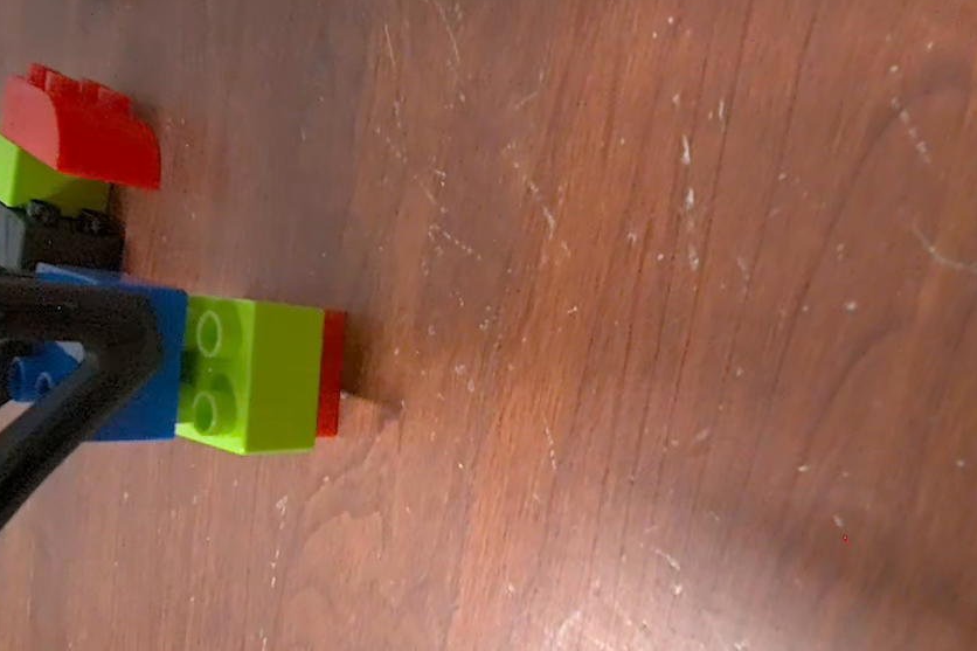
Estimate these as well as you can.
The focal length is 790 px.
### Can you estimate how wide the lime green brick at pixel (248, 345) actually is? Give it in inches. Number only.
1.2

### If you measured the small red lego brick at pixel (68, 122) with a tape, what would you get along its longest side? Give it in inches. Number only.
2.0

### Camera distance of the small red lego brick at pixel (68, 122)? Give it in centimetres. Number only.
24.0

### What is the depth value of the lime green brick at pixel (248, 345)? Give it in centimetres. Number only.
17.3

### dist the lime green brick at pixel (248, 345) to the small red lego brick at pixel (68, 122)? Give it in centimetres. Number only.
12.6

